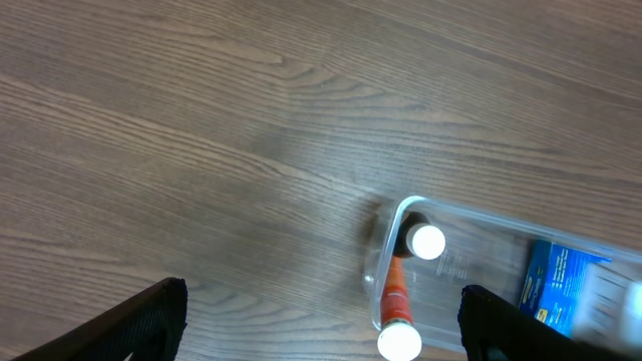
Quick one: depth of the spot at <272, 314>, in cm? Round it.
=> 38
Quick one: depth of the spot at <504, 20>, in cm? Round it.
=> 42
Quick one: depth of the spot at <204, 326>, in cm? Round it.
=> 38
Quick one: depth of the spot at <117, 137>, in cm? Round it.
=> 37
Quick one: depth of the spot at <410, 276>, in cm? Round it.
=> 40
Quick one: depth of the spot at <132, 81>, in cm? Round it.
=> 38
